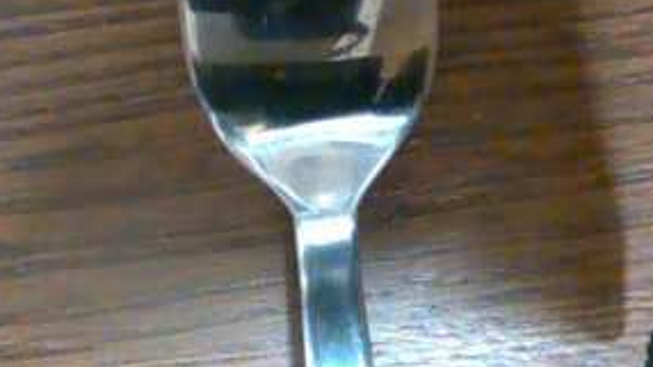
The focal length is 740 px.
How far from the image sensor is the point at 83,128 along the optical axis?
9.1 centimetres

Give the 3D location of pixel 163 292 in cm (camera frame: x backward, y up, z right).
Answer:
(-9.9, -1.4, -2.2)

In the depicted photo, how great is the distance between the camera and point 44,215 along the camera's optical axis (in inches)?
3.71

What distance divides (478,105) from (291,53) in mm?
32

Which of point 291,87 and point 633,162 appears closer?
point 291,87

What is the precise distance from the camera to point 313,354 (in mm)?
98

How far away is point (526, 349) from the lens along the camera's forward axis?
4.27 inches

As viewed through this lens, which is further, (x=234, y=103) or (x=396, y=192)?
(x=396, y=192)

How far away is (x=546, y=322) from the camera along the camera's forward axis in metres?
0.11

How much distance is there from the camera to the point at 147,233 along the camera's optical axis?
97 millimetres

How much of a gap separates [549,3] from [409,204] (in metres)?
0.03

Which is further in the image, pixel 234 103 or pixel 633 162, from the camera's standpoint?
pixel 633 162

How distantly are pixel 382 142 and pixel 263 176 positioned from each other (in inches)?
0.54

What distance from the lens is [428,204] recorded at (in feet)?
0.33

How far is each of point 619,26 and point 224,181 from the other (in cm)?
5.5

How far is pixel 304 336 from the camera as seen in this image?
104 mm

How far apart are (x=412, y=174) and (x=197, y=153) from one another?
2.8cm

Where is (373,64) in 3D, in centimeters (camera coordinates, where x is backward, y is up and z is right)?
(-7.6, 1.2, 0.5)

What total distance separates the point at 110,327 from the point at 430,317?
0.142ft

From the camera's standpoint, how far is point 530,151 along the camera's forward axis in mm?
100

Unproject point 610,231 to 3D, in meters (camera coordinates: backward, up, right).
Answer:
(-0.105, -0.006, 0.038)
